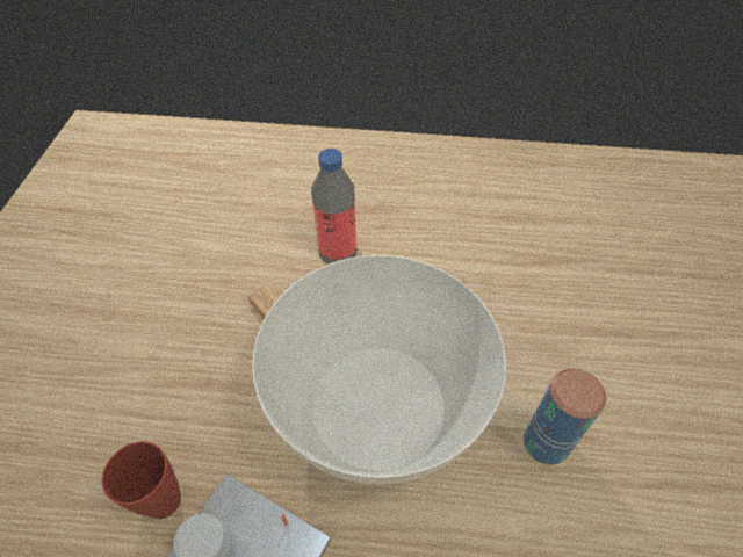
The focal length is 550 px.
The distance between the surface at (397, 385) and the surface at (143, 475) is 0.300 m.
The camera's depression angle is 52°.
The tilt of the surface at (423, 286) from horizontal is 76°.
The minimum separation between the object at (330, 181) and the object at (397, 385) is 0.100 m.
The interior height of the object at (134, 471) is 0.084 m.
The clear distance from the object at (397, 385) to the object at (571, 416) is 0.044 m.
